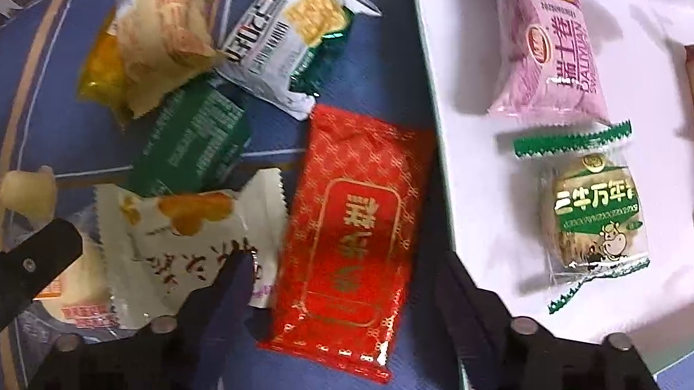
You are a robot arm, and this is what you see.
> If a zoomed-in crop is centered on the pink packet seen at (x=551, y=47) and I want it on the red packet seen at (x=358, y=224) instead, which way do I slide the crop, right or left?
left
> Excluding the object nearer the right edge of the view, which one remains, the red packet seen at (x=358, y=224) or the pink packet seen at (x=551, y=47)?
the red packet
